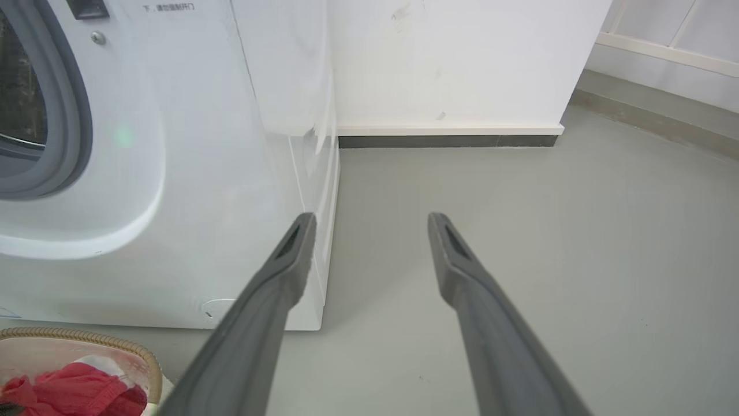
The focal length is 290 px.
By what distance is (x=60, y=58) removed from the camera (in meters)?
0.193

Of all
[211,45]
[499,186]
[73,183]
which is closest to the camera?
[211,45]

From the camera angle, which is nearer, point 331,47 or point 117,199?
point 117,199

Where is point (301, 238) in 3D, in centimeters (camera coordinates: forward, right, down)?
(9.7, -2.3, 1.1)

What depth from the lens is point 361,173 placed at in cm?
83.4

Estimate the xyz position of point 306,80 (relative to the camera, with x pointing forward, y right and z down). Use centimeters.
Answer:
(38.0, -8.2, -16.6)

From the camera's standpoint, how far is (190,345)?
472 mm

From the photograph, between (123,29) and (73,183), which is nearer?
(123,29)

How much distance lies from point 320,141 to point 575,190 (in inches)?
27.19

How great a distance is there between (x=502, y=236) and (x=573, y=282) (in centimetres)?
15.7

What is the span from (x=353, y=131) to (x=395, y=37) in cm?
28.0

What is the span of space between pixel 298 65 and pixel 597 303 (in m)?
0.644

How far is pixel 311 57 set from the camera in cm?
41.1

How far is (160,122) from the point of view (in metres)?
0.210

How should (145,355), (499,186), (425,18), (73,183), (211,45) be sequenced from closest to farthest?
1. (211,45)
2. (73,183)
3. (145,355)
4. (425,18)
5. (499,186)

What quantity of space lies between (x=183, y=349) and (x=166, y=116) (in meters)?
0.439

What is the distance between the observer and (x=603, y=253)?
0.600 metres

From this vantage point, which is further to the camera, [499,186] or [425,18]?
[499,186]

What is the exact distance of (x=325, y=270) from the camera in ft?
1.771

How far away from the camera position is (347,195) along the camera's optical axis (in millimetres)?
767

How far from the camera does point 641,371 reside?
432mm

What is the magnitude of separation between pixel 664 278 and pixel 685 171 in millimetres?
487

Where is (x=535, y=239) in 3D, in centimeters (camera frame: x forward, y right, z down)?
(63.6, 37.6, 7.8)
